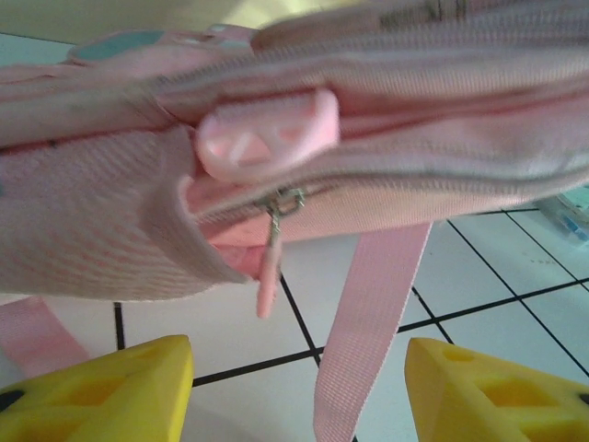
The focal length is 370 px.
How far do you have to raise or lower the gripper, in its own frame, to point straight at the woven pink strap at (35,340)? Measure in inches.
Down 2.1 inches
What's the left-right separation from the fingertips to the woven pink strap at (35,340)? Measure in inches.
Left 4.9 inches
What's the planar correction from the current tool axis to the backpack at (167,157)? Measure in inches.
Left 1.2 inches, then up 2.0 inches
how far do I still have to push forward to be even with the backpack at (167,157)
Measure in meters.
About 0.010 meters
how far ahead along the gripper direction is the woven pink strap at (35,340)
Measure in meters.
About 0.058 meters
